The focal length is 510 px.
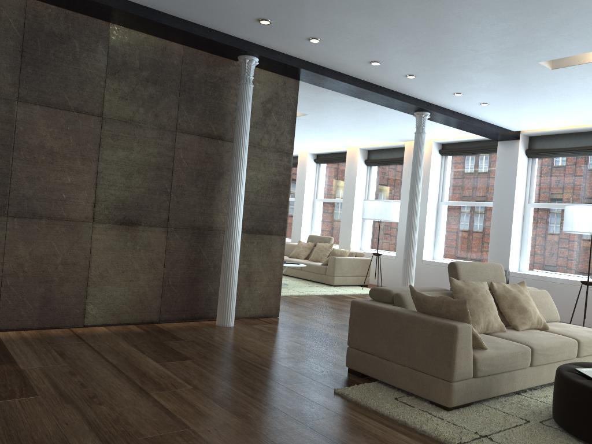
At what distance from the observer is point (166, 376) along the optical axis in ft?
11.9

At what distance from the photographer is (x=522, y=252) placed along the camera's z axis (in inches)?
346

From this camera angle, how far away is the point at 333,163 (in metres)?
12.9

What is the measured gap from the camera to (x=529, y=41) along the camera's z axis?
15.3 ft

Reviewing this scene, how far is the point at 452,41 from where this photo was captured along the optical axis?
4.85 m

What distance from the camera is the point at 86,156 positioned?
480 cm

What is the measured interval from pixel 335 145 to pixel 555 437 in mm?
9102

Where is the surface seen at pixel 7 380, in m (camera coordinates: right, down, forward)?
(-1.84, 1.01, 3.26)

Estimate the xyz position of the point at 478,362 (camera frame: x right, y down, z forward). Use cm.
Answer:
(124, 96, 348)

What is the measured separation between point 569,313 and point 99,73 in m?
7.25

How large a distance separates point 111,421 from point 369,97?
520 centimetres

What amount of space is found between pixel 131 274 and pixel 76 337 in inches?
33.2

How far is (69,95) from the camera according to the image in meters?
4.68

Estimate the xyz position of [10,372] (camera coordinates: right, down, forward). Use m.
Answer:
(-1.91, 1.00, 3.42)

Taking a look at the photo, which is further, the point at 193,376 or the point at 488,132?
the point at 488,132

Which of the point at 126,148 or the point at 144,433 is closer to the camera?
the point at 144,433

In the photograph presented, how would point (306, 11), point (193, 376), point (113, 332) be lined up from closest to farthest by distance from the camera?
point (193, 376) → point (306, 11) → point (113, 332)

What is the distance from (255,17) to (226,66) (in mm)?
1060

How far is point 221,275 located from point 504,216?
17.9ft

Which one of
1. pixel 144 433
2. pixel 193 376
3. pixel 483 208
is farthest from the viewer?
pixel 483 208

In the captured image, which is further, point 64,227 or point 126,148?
point 126,148

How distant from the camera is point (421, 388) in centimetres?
350

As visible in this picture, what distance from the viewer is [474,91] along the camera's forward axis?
251 inches
